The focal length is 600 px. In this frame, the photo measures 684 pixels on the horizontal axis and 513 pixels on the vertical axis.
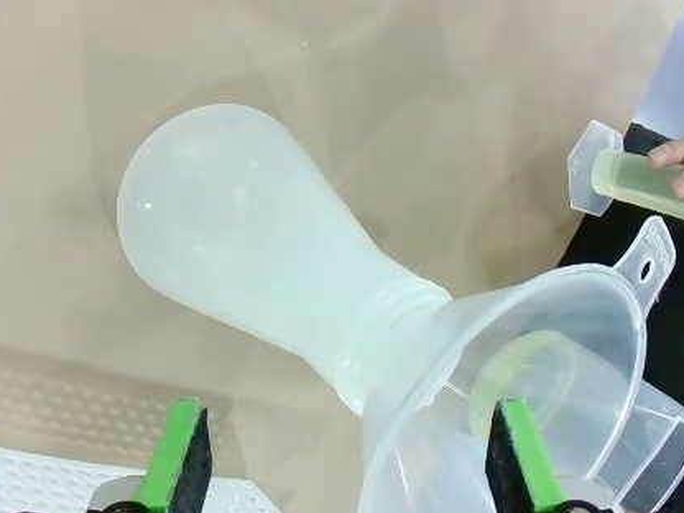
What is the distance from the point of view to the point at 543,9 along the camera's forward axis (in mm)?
389

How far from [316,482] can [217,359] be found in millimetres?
160

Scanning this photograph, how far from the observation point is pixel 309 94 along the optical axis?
1.036 feet

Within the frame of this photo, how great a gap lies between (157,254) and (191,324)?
0.192 feet

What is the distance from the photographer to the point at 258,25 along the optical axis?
28.4 cm

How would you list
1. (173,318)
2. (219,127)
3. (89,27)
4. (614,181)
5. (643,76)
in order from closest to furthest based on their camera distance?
1. (89,27)
2. (219,127)
3. (173,318)
4. (614,181)
5. (643,76)

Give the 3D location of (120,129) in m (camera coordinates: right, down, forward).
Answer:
(-0.105, -0.061, 0.265)

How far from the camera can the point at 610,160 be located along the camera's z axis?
1.180 ft

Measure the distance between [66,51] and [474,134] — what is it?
0.875 ft

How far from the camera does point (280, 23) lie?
0.951ft

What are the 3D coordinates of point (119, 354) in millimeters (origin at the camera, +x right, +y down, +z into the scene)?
(-122, 53, 308)

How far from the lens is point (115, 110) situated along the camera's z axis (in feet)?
0.855

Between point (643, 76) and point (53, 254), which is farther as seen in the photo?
point (643, 76)

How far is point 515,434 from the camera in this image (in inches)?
4.90

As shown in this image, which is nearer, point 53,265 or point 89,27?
point 89,27

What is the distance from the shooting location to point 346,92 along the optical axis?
0.328 meters

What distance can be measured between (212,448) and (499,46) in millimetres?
330
